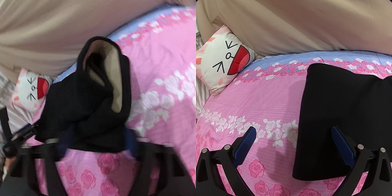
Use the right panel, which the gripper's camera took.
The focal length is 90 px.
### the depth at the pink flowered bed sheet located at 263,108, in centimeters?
23.7

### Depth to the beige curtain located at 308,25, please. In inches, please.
11.7

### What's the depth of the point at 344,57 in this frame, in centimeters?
33.9

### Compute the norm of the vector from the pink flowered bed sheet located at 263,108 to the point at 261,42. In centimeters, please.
38.2

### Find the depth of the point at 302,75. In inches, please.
11.9

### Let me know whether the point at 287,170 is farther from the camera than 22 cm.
Nope

